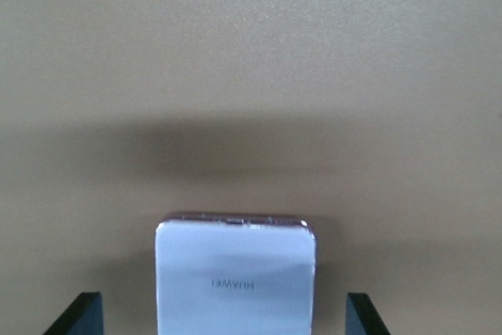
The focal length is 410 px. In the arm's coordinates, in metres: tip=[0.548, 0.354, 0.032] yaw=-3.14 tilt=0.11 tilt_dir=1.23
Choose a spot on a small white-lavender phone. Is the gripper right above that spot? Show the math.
Small white-lavender phone: pixel (238, 303)
Where the gripper would land: (230, 271)
Offset right in the picture ≈ 0.003 m
Offset up in the picture ≈ -0.016 m
Picture right, in the arm's axes = (cos(yaw), sin(yaw)) = (cos(-3.14), sin(-3.14)) = (-1.000, -0.002)
Picture up, in the arm's axes = (-sin(yaw), cos(yaw)) = (0.002, -1.000)
Move = offset right * picture right + offset up * picture up = 0.003 * (-1.000, -0.002) + (-0.016) * (0.002, -1.000) = (-0.003, 0.016) m
Goal = tip + move = (0.548, 0.354) + (-0.003, 0.016) = (0.545, 0.370) m
Length of the move = sqrt((-0.003)^2 + 0.016^2) = 0.016 m
Lined up (within 0.02 m)? 0.016 < 0.02, so yes
